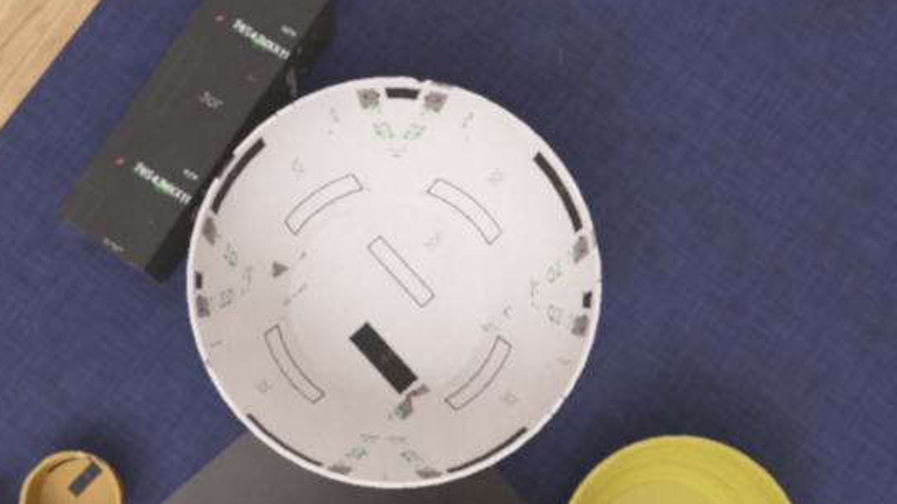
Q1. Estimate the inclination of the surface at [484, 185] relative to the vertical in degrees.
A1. Approx. 31°.

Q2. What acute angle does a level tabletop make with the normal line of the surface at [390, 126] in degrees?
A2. Approx. 24°.

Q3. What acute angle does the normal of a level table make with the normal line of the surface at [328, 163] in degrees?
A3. Approx. 59°.

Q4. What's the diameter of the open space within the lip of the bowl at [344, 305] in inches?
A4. Approx. 7.7 in.

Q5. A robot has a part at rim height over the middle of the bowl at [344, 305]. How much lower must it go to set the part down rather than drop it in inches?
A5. Approx. 3.7 in.

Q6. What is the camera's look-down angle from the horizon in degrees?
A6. Approx. 80°.

